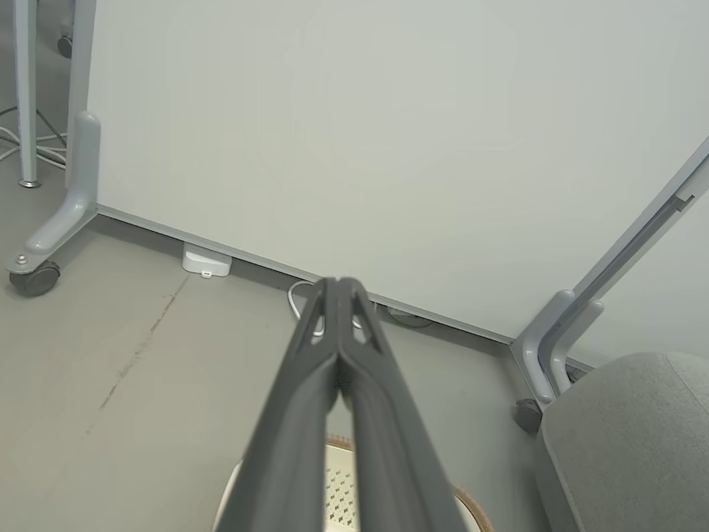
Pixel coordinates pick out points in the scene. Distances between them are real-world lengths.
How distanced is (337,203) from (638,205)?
55.2cm

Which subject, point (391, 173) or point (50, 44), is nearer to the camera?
point (391, 173)

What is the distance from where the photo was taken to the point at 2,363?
0.53 m

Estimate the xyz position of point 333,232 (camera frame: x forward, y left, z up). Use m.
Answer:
(0.768, 0.038, 0.064)

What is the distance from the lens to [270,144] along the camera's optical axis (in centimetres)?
67.3

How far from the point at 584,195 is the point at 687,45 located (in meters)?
0.26

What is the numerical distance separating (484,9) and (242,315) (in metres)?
0.64

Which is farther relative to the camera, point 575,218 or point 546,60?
point 575,218

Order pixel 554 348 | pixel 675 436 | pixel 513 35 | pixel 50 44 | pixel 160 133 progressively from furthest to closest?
pixel 50 44 > pixel 554 348 > pixel 160 133 > pixel 513 35 > pixel 675 436

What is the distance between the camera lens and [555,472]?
0.62 m

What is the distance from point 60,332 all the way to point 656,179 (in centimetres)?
101.6

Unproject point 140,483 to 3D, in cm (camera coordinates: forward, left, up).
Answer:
(48.9, 26.2, -26.7)

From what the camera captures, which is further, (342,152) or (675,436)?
(342,152)

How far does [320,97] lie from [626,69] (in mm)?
471

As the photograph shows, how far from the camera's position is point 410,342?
0.90 meters

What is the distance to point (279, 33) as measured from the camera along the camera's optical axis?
0.58 meters

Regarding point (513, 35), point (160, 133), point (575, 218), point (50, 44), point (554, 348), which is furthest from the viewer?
point (50, 44)

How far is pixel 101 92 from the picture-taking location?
0.62 m

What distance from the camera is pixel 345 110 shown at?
2.107ft

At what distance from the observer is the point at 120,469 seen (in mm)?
493

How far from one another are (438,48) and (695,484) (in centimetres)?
63.7

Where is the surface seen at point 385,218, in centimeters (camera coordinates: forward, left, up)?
(75.1, -5.8, 8.8)

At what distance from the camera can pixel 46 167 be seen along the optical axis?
880 millimetres
